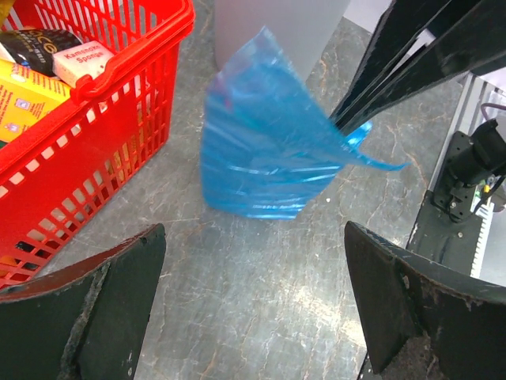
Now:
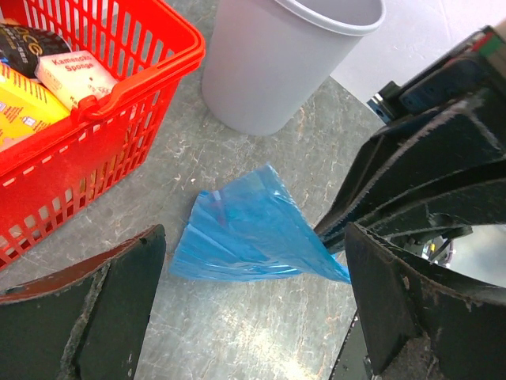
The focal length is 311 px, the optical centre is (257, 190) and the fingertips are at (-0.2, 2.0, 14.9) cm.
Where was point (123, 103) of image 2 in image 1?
[119, 77]
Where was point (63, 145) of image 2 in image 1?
[72, 125]
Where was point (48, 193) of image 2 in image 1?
[76, 176]
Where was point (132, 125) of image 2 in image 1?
[142, 101]
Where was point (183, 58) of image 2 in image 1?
[173, 23]
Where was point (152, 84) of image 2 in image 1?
[145, 54]
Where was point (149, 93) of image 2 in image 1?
[145, 65]
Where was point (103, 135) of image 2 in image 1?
[113, 114]
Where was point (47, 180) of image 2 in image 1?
[71, 163]
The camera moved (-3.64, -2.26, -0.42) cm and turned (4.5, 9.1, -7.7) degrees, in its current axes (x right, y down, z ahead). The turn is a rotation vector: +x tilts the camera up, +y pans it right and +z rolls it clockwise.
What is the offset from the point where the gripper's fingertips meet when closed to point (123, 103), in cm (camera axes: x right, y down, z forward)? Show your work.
Same point in image 1: (119, 77)
Lens distortion: small
Without the rotation = (119, 77) rotated by (-4.5, -9.1, 7.7) degrees = (76, 74)
Disparity in x = 76 - 123 = -47 px
Pixels from centre = 76 - 257 = -181 px
Depth = (focal length × move right - pixels from centre × move ahead) / disparity = (311 × (-3.64) - (-181) × (-0.42)) / (-47) = (-1132.04 - 76.02) / (-47) = -1208.06 / (-47) = 25.7 cm
Right of the camera ≈ -11.2 cm
Down from the camera ≈ -7.3 cm
Offset = (right, down, depth) - fingertips = (-11.2, -7.3, 25.7) - (-0.2, 2.0, 14.9) = (-11.0, -9.3, 10.8) cm
Is that point where the fingertips would close? no
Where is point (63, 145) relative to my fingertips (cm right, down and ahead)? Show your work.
Same point in image 1: (72, 125)
Lens distortion: small
Without the rotation = (72, 125) rotated by (-4.5, -9.1, 7.7) degrees = (12, 114)
Disparity in x = 12 - 63 = -51 px
Pixels from centre = 12 - 257 = -245 px
Depth = (focal length × move right - pixels from centre × move ahead) / disparity = (311 × (-3.64) - (-245) × (-0.42)) / (-51) = (-1132.04 - 102.9) / (-51) = -1234.94 / (-51) = 24.2 cm
Right of the camera ≈ -15.3 cm
Down from the camera ≈ -3.6 cm
Offset = (right, down, depth) - fingertips = (-15.3, -3.6, 24.2) - (-0.2, 2.0, 14.9) = (-15.1, -5.6, 9.3) cm
Is that point where the fingertips would close? no
